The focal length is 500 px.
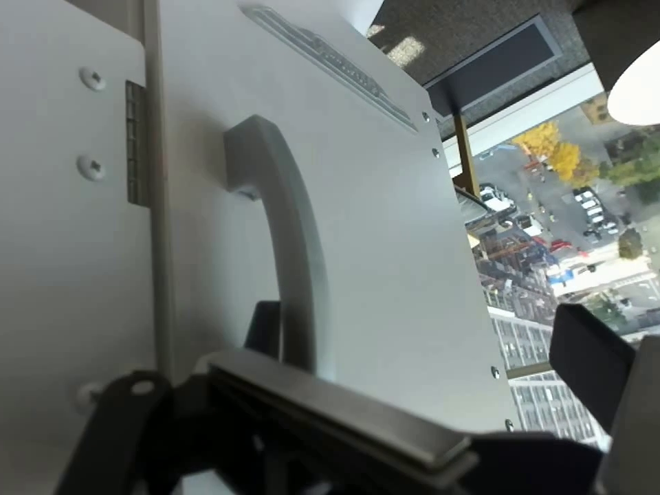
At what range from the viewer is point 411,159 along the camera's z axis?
1.067 feet

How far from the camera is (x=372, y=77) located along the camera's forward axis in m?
0.325

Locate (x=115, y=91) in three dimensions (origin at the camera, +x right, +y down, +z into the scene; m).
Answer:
(-0.068, -0.050, 0.160)

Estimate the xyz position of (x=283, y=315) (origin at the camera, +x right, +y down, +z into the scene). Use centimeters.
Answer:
(-1.4, 2.0, 15.0)

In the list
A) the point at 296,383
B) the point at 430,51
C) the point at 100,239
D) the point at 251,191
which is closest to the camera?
the point at 296,383

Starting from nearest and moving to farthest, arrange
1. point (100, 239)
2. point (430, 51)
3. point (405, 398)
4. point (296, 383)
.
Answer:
point (296, 383) → point (100, 239) → point (405, 398) → point (430, 51)

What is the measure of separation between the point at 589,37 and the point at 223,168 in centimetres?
150.8

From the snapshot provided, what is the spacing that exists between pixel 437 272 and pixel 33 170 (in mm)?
221

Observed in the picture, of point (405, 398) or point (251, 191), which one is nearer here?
point (251, 191)

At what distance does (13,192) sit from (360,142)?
187 mm

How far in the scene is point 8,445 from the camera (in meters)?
0.105

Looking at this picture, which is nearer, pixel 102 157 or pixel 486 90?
pixel 102 157

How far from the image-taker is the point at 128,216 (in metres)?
0.147

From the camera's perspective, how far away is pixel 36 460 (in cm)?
10.8

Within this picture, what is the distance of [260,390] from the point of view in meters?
0.101

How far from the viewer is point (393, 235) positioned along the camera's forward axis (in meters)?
0.270

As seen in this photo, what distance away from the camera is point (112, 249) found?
140mm

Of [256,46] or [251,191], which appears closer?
[251,191]

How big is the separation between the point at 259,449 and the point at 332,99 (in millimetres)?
211

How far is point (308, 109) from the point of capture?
0.248 meters

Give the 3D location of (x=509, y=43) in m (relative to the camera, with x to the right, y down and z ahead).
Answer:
(0.529, -0.603, 1.502)

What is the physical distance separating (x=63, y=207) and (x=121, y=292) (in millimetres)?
27

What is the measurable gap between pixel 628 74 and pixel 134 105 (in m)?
1.349
